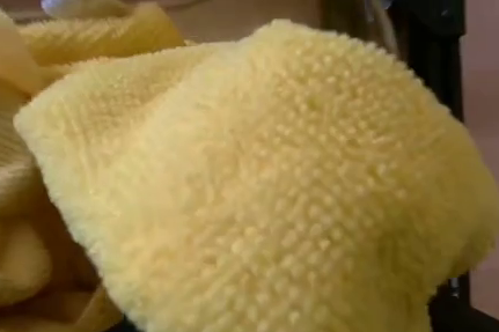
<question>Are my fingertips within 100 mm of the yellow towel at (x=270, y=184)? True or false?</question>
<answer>true</answer>
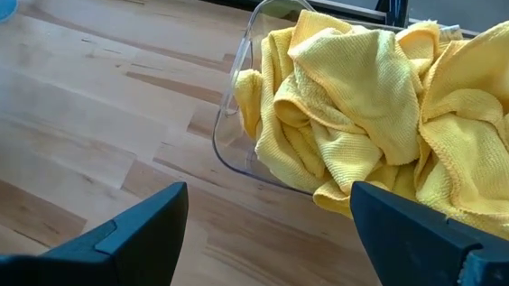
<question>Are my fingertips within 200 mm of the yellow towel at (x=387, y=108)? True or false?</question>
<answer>true</answer>
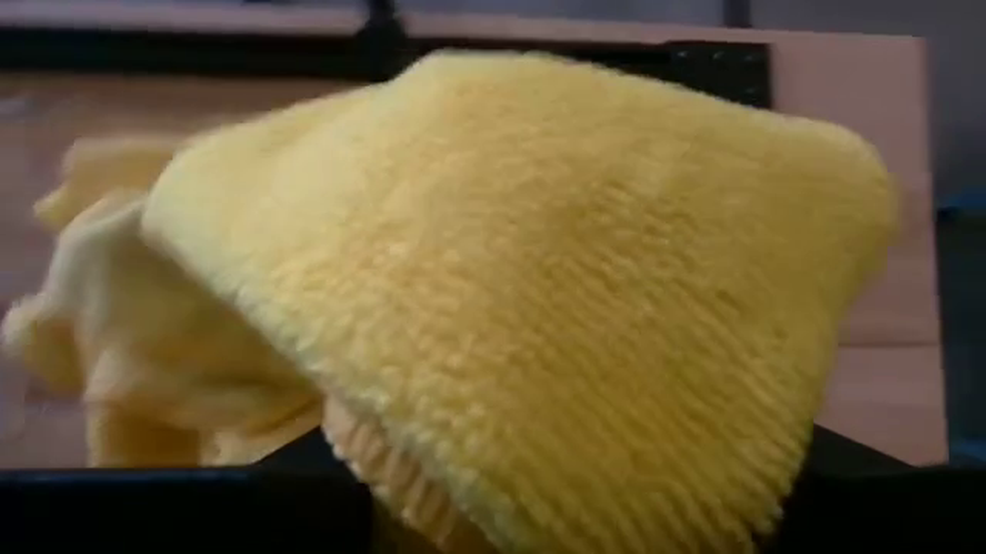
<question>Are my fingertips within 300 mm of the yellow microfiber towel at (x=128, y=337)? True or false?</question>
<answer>true</answer>
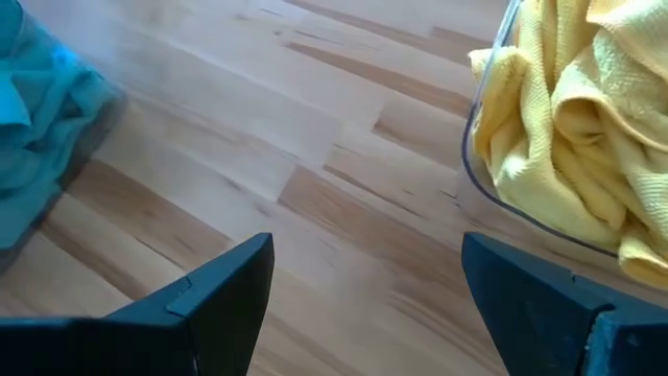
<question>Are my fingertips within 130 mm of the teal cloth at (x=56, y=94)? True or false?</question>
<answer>false</answer>
